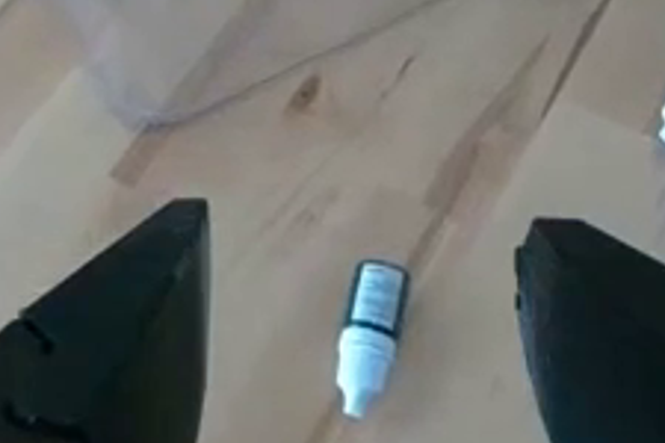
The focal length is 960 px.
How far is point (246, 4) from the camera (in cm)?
40.3
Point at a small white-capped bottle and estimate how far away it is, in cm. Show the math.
Location: (379, 282)
Endpoints: (352, 417), (385, 264)
Size in the image = √((385 - 352)² + (417 - 264)²) = 157 px
Real size ≈ 4.8 cm
Depth = focal length · real size / size in the image = 960 · 4.8 / 157 = 29.4 cm
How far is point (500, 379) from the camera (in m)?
0.30
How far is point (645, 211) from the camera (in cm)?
32.9
